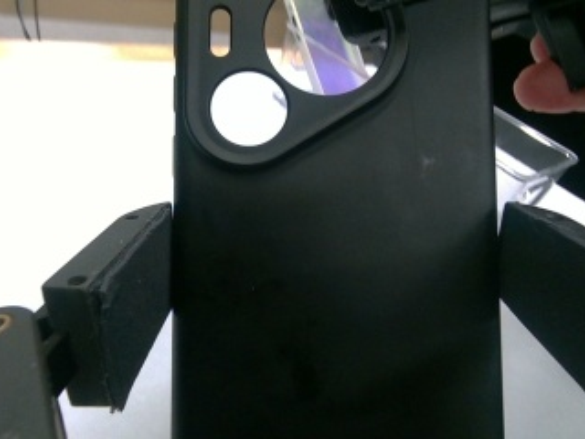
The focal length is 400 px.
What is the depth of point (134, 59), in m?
0.436
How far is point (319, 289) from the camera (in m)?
0.089
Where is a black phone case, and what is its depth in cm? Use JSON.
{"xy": [335, 288], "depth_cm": 8.9}
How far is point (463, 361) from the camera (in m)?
0.086
